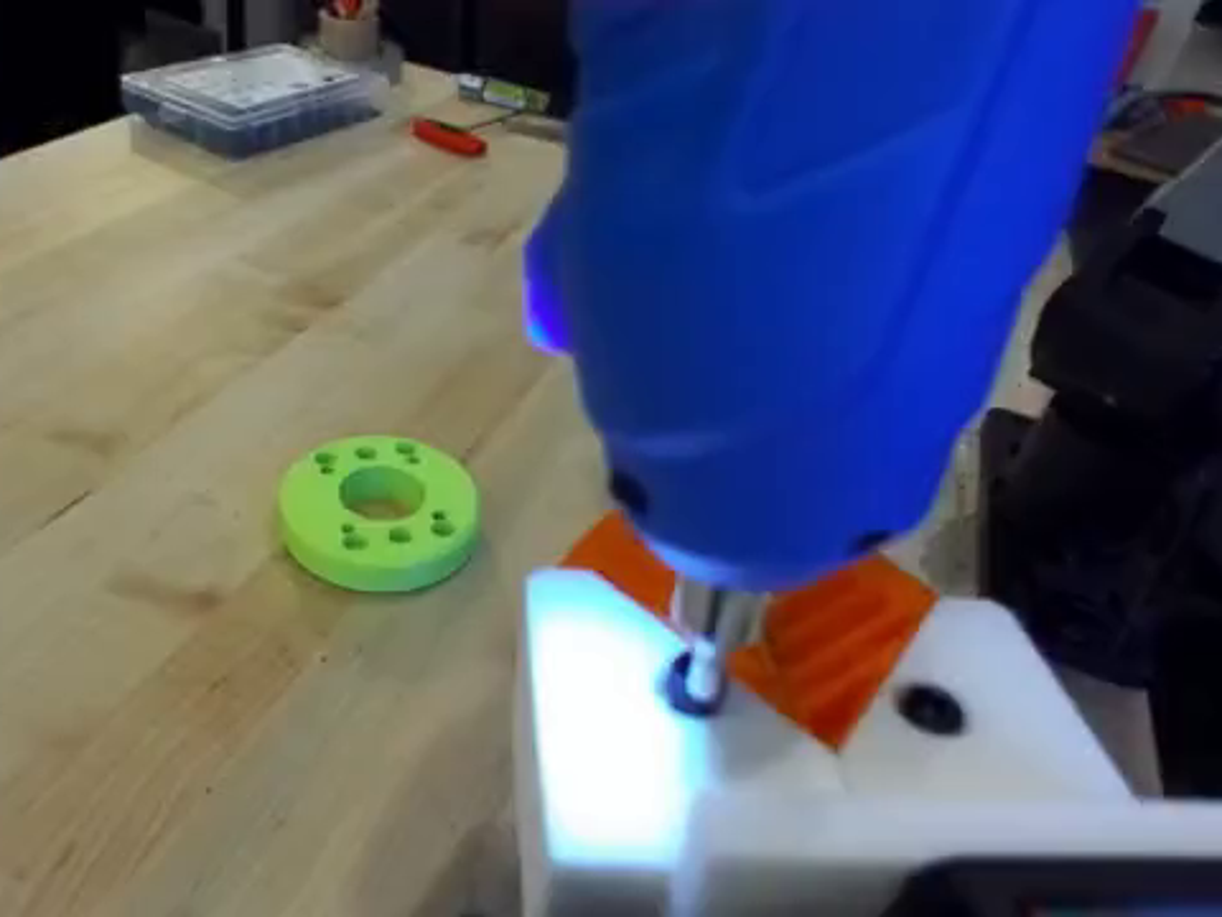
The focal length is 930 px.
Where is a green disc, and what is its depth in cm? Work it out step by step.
Location: (375, 497)
Edge pixels: (281, 514), (477, 514)
Apparent size = 477 − 281 = 196 px
True size ≈ 8.4 cm
Depth = focal length × true size / apparent size = 930 × 8.4 / 196 = 39.9 cm
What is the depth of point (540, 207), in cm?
73.9
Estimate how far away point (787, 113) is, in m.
0.068
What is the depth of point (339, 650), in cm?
36.2
